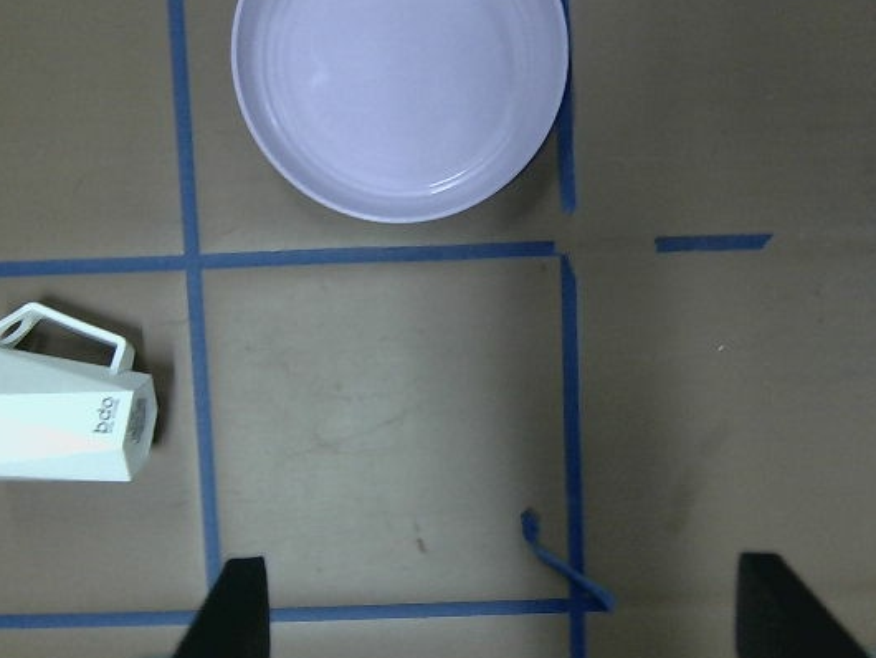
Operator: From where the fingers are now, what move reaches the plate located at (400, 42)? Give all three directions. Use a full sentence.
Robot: The three-part move needed to put the fingertips on the plate is 4.2 centimeters to the left, 17.6 centimeters up and 33.4 centimeters forward.
